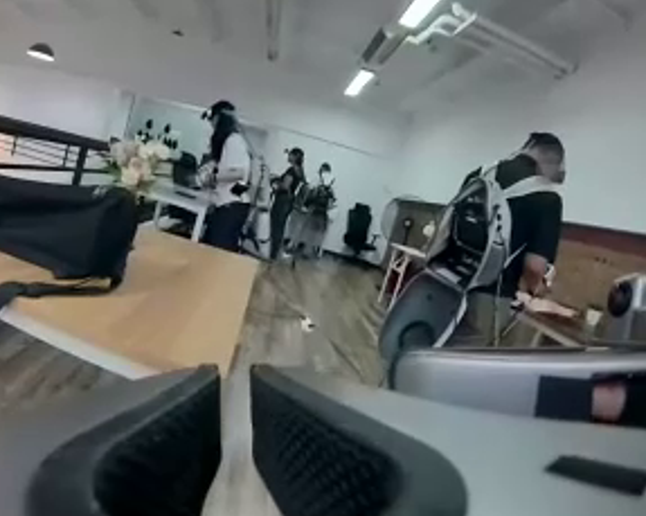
lens-to-bag at x=41, y=226 distance: 0.51 meters
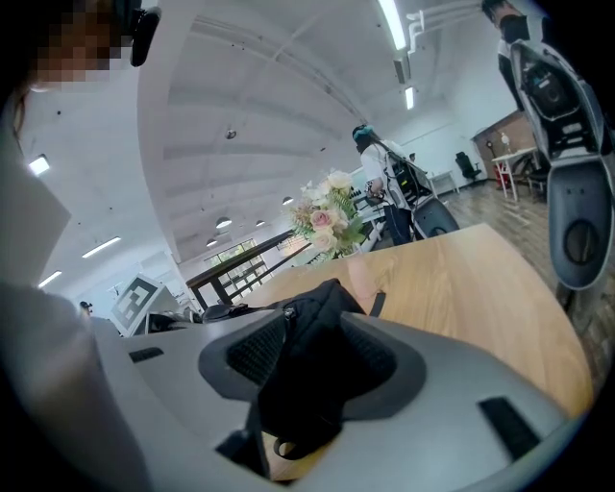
lens-to-point at x=196, y=153 distance: 2.50 meters
